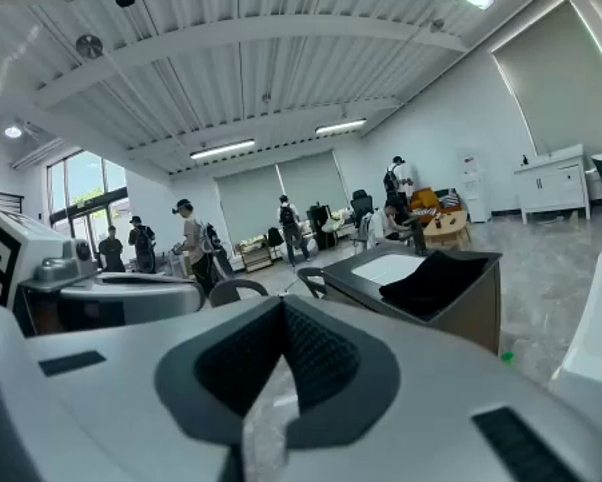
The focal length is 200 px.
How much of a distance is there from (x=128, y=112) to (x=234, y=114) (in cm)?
159.4

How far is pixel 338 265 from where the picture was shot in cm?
125.6

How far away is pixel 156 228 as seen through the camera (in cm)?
439.1

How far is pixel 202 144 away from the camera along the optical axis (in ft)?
11.087

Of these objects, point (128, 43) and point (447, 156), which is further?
point (447, 156)

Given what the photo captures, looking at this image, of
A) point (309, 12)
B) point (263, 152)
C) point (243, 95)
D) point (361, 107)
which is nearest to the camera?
point (309, 12)

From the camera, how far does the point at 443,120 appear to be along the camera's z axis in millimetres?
2976

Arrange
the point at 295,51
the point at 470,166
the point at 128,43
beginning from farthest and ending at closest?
the point at 470,166 > the point at 295,51 > the point at 128,43

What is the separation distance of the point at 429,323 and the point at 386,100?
4.627m

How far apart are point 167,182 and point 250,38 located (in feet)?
14.241

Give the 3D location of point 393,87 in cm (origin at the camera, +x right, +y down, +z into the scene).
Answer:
(192.9, -294.1, 307.6)

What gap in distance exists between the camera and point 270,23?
3.613ft

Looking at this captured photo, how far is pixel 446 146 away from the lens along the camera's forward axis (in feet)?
10.435

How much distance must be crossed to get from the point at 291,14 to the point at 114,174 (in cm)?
586.3

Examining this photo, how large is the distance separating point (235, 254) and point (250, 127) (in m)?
3.225

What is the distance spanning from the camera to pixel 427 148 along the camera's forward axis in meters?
3.605

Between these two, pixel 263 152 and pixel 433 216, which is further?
pixel 263 152

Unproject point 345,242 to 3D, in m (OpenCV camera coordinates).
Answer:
(1.114, 0.049, 5.091)

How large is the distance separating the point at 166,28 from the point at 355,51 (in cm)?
227.0

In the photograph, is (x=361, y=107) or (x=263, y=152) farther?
(x=263, y=152)

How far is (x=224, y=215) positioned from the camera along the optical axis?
4.885 m

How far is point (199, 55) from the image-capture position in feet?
4.276

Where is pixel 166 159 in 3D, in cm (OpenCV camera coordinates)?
(-284.0, -160.9, 341.6)
